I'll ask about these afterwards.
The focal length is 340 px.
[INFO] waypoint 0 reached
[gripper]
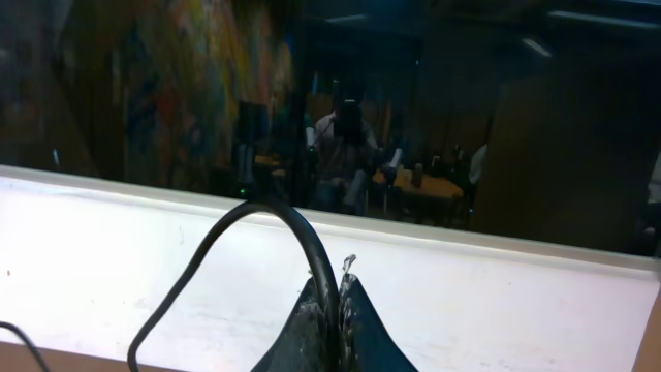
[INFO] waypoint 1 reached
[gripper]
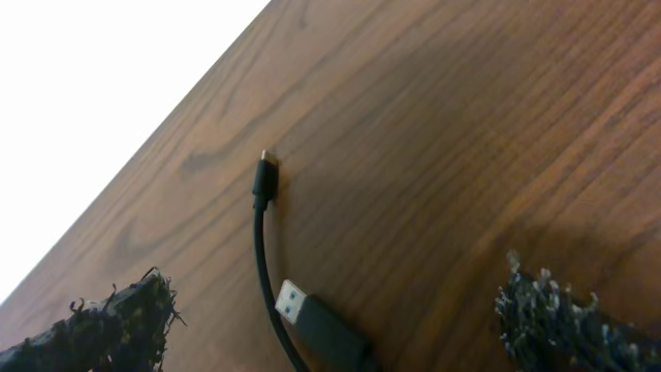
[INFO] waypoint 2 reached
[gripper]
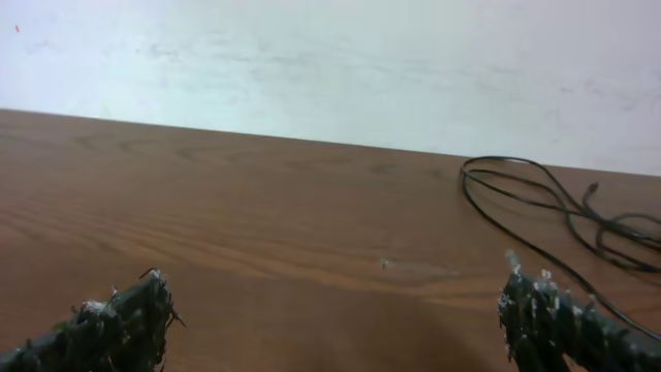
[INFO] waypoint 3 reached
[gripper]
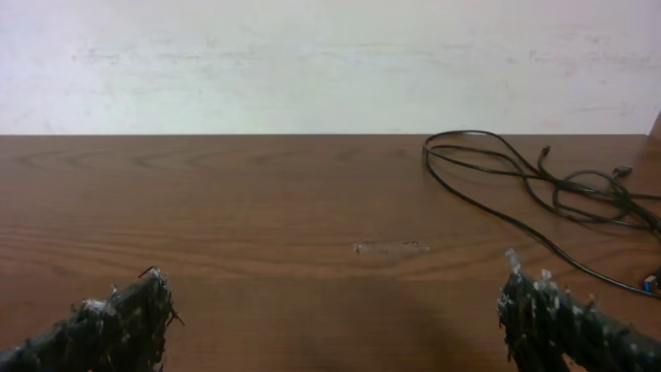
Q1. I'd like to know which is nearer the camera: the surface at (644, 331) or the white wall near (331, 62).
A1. surface at (644, 331)

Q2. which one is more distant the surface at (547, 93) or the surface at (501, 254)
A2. surface at (547, 93)

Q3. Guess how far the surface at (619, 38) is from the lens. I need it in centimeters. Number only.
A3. 52.4

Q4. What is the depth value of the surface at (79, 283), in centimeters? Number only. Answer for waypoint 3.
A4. 32.0

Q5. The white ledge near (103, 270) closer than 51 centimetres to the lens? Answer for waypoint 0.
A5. No.

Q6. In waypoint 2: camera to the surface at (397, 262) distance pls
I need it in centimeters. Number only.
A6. 36.0

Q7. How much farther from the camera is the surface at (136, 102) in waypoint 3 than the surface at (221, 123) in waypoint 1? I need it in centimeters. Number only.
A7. 37.9

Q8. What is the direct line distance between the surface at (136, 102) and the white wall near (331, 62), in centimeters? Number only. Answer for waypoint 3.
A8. 35.7

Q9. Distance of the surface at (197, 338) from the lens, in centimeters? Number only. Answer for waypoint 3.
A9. 27.0

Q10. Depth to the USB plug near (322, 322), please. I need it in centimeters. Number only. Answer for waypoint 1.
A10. 12.5

